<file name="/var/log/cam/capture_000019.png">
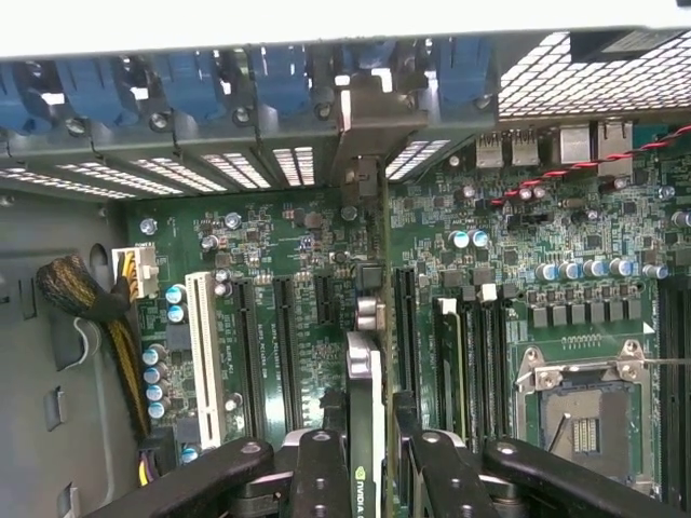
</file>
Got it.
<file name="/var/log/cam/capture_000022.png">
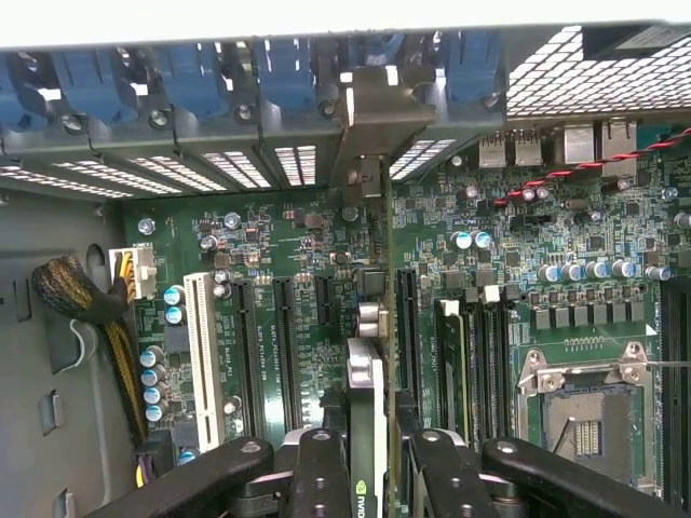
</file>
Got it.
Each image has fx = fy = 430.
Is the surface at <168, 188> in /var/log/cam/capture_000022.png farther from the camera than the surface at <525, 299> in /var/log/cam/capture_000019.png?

no

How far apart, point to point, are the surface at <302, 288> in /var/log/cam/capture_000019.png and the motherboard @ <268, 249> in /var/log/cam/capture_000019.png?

27 mm

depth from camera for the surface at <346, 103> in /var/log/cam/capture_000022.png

102 mm

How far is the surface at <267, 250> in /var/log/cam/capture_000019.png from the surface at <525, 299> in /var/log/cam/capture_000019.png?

138 mm

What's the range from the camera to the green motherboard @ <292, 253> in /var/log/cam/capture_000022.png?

215 mm

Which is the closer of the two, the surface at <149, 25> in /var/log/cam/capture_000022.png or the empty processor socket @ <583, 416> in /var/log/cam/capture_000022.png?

the surface at <149, 25> in /var/log/cam/capture_000022.png

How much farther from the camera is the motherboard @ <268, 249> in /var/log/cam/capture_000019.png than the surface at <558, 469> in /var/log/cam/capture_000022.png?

127 mm

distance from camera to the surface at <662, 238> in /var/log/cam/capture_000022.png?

226 mm

